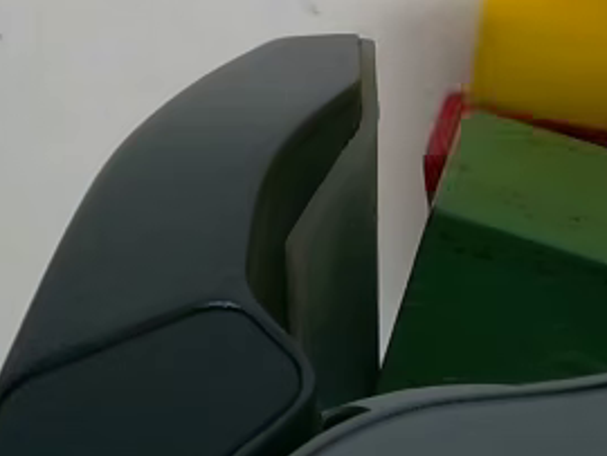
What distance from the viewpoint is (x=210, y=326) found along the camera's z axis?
7.6 cm

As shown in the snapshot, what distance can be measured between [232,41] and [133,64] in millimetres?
28

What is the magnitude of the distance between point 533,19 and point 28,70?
0.137m

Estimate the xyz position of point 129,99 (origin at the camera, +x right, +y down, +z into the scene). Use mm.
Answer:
(-44, -33, 224)

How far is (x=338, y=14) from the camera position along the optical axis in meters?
0.196

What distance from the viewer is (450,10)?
0.188 metres

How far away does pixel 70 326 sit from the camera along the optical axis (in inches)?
3.09

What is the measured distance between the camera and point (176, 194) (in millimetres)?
90

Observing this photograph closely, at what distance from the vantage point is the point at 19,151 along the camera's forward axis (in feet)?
0.794

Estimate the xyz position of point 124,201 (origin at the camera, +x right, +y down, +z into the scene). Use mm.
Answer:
(-18, -3, 91)

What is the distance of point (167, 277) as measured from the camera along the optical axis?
0.081 m

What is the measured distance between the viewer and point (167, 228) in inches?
3.41

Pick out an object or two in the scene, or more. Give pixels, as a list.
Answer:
- green cube (567, 257)
- red cube (448, 144)
